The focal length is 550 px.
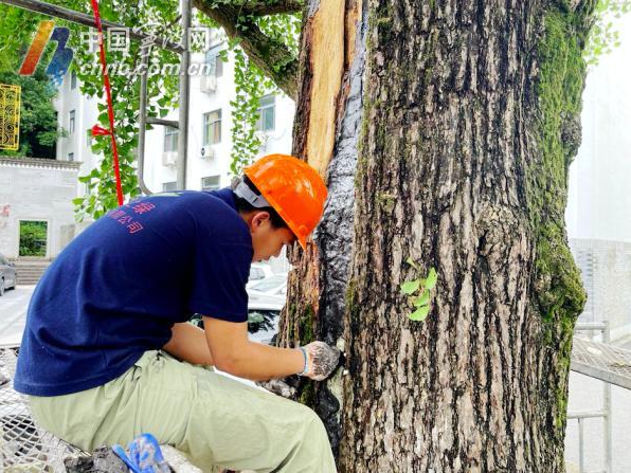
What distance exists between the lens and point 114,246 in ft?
5.32

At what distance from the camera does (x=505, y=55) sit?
175 centimetres

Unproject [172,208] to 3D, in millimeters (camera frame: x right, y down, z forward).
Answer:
(-433, -83, 1667)

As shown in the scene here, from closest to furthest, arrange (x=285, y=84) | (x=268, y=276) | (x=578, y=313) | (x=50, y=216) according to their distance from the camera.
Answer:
(x=578, y=313) → (x=285, y=84) → (x=268, y=276) → (x=50, y=216)

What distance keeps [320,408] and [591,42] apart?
6.69 m

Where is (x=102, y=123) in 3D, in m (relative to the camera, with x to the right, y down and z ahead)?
(-1.86, -0.99, 4.80)

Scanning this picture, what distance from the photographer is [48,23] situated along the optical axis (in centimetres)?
443

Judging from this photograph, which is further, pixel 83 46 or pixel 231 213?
pixel 83 46

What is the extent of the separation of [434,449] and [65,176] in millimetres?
29617

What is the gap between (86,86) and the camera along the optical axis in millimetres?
5207

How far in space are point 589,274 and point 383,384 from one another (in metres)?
10.3

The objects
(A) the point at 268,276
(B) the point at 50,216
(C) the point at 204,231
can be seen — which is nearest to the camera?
(C) the point at 204,231

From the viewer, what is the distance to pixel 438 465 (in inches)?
66.1

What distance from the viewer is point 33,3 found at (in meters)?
3.59

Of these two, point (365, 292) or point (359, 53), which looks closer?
point (365, 292)

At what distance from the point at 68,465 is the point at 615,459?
549cm

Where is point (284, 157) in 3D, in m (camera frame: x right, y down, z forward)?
(-0.10, -0.27, 1.85)

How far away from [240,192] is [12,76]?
93.9 feet

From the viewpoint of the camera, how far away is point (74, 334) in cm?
161

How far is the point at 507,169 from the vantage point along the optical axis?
5.69 ft

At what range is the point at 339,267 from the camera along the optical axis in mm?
2076

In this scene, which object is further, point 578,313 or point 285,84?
point 285,84

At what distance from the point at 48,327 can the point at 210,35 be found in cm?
1798
